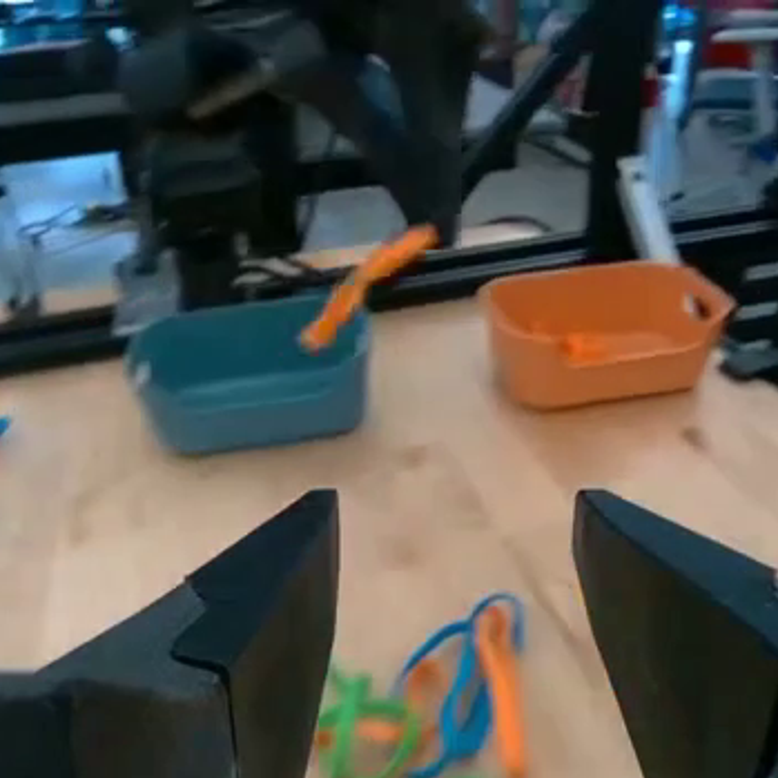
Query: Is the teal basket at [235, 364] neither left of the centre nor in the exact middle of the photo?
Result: no
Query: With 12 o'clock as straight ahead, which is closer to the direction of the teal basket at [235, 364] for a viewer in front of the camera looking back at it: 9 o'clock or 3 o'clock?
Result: 3 o'clock
